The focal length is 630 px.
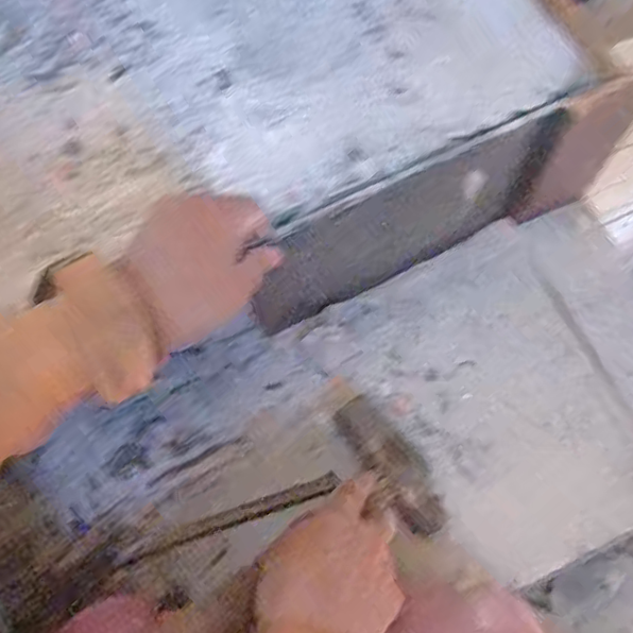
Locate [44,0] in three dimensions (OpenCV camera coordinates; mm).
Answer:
(-214, -248, 497)

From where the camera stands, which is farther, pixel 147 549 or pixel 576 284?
pixel 576 284

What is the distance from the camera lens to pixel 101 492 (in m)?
0.54

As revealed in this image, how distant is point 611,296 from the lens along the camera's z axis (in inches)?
22.50

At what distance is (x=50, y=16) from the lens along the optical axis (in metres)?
0.49

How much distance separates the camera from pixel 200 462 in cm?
54.6

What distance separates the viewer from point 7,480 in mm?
528

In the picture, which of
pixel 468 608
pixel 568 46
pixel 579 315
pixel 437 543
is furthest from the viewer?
pixel 579 315

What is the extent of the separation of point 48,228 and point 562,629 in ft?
1.94

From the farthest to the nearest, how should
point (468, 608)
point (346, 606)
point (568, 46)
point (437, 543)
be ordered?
point (437, 543), point (568, 46), point (468, 608), point (346, 606)

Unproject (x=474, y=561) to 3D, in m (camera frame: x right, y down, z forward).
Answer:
(0.128, 0.199, 0.515)

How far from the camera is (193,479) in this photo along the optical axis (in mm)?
541

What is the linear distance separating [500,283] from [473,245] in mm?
44

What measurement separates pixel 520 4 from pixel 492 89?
3.34 inches

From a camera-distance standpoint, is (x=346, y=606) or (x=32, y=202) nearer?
(x=346, y=606)

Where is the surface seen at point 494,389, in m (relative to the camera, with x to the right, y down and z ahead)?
(0.159, 0.065, 0.565)

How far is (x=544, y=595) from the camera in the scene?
63.2 cm

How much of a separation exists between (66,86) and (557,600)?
0.64 metres

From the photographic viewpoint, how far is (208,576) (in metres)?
0.51

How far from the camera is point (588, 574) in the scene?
24.71 inches

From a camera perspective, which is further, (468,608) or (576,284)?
(576,284)

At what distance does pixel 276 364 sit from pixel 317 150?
0.671 ft

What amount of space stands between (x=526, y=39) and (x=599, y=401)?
11.97 inches
